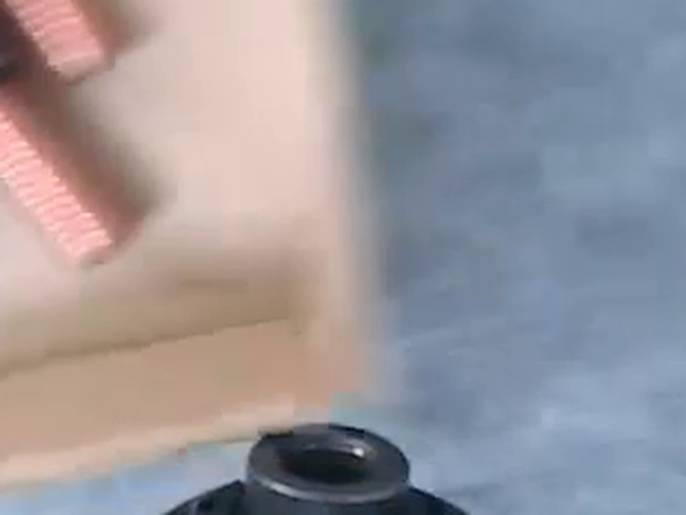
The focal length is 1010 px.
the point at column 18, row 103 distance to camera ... 5.9 inches.
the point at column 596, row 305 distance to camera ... 5.9 inches.
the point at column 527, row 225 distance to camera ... 5.9 inches.
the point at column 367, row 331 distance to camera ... 6.1 inches.
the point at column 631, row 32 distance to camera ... 5.6 inches.
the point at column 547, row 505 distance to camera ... 6.2 inches.
